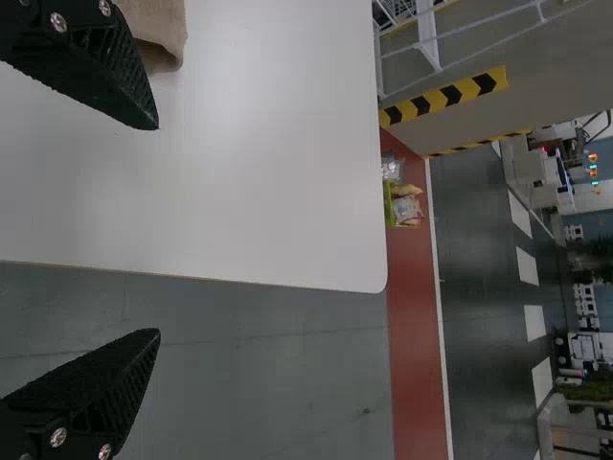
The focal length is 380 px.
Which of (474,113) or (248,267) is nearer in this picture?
(248,267)

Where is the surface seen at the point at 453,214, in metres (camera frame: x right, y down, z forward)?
(1.362, -0.130, 3.600)

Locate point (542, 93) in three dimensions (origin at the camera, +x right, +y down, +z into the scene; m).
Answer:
(1.347, -0.783, 2.173)

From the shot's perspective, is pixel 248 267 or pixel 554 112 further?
pixel 554 112

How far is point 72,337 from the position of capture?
0.94 metres

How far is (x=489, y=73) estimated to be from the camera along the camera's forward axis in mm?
2086

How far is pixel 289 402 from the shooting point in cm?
150.8

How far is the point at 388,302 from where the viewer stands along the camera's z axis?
2.29 m

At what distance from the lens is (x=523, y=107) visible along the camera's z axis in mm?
2323

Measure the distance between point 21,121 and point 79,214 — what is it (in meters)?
0.06

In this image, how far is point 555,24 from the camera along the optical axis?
6.277 ft

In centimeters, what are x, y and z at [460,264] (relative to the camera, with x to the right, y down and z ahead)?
(140.1, 35.0, 353.4)

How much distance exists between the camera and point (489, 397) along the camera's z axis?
3701mm

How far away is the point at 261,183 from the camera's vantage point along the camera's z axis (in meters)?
0.38

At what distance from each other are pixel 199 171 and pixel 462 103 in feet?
7.53

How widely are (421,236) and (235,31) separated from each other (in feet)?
8.77

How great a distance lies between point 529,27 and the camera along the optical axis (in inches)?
73.66

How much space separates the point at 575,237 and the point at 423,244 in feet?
38.46

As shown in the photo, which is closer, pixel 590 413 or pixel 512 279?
pixel 512 279

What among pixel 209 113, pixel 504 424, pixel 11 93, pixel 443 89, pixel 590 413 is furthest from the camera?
pixel 590 413

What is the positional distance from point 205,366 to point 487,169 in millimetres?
4932

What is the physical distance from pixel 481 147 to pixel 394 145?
115.81 inches

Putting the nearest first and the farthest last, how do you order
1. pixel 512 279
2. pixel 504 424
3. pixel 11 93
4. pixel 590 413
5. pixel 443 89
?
pixel 11 93 < pixel 443 89 < pixel 504 424 < pixel 512 279 < pixel 590 413
